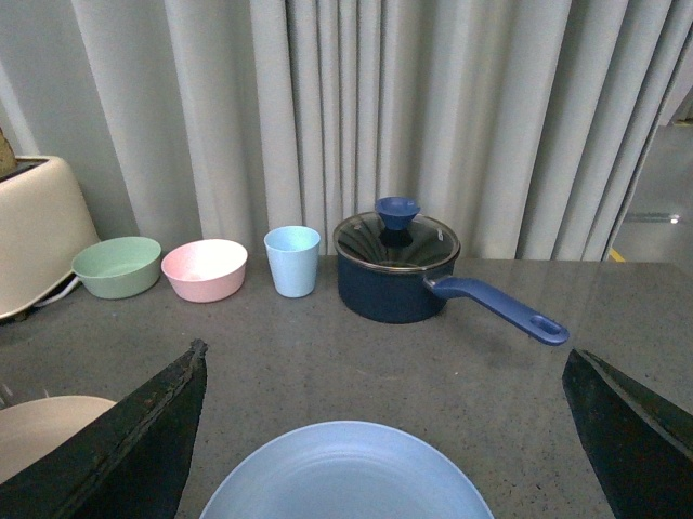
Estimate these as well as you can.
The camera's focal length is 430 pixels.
> Please tell me the depth of pixel column 303, row 34 as seen from the camera.
[A] 265mm
[B] 1077mm
[C] 534mm
[D] 132mm
[C]
> From this vantage point, how far off is pixel column 474, row 502?
[A] 153mm
[B] 1619mm
[C] 336mm
[D] 738mm
[C]
> Not the pixel distance, the real one: how far is the blue plate at pixel column 347, row 470 from pixel column 474, row 502?
[A] 107mm
[B] 11mm
[C] 50mm
[D] 23mm
[A]
> Quick one: depth of the blue plate at pixel column 347, row 470?
[A] 802mm
[B] 171mm
[C] 371mm
[C]
> If I'm looking through this camera, how far away is pixel column 564, row 287?
[A] 316mm
[B] 657mm
[B]
> Depth estimate for pixel column 633, row 478, please.
[A] 48mm
[B] 79mm
[B]
> Check whether the distance from the camera to pixel column 300, row 114 is below 1000mm.
[A] No
[B] Yes
[B]
> Estimate how far pixel column 187, row 114 lies from pixel column 300, row 114 in the physical scene.
[A] 329mm
[B] 150mm
[B]
